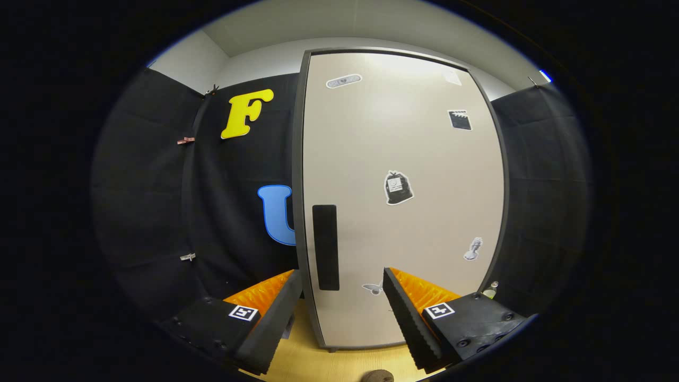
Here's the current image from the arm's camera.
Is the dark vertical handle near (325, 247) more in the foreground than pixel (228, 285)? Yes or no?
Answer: Yes.
